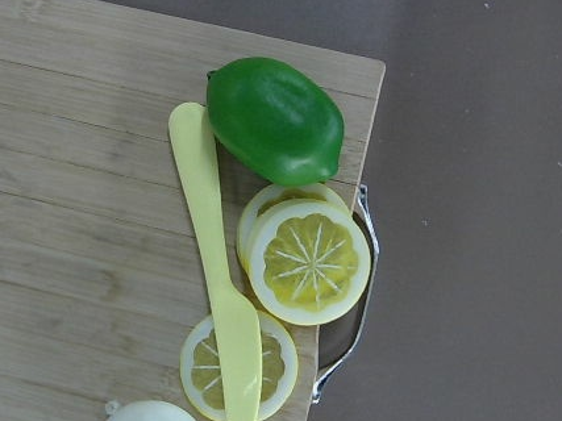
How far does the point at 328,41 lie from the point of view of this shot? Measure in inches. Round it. approx. 13 inches
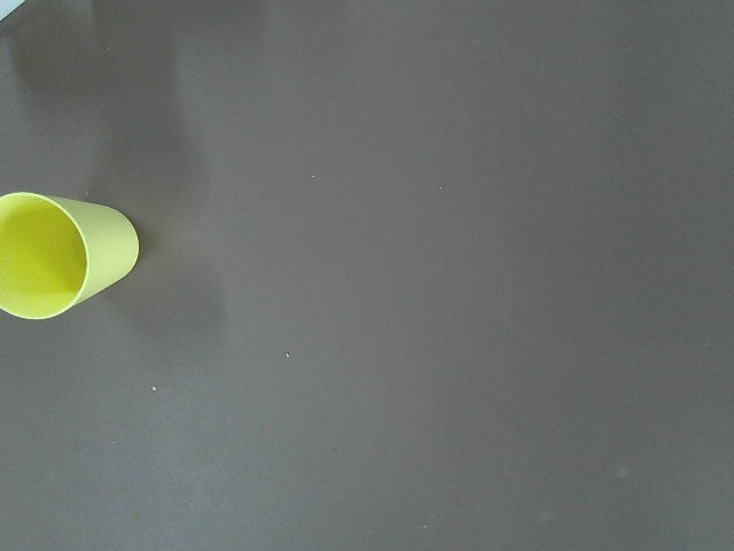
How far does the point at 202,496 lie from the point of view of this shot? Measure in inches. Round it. approx. 16 inches
